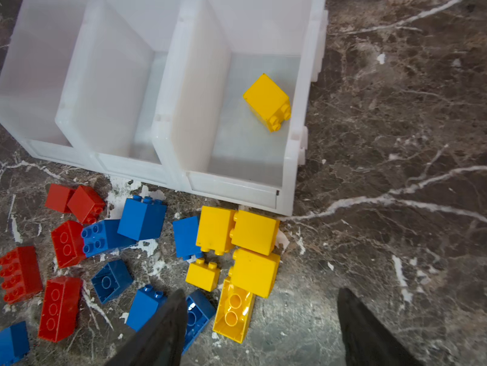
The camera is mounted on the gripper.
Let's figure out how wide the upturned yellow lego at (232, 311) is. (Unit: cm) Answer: Close to 3 centimetres.
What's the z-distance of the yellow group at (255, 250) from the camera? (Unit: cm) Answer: Roughly 19 centimetres.
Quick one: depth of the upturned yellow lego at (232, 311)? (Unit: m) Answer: About 0.20 metres.
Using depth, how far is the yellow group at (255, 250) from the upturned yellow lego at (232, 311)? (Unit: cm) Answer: Looks like 6 centimetres.
